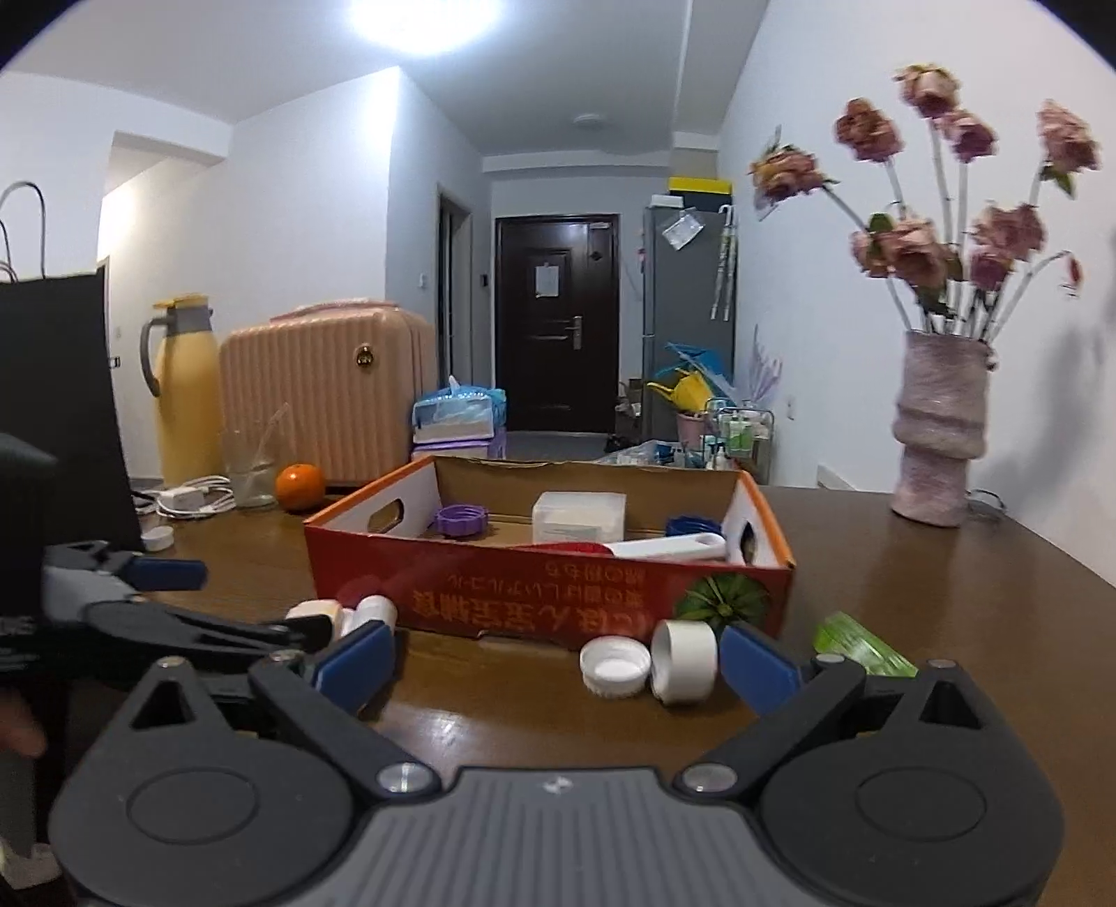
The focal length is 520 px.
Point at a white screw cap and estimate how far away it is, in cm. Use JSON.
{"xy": [614, 665], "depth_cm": 28.8}
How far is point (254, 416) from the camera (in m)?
0.617
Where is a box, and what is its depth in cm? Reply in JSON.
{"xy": [543, 593], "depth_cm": 31.5}
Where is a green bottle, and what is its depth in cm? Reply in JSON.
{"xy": [864, 645], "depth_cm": 26.4}
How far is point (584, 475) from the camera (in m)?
0.521
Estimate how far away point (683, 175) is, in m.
3.224
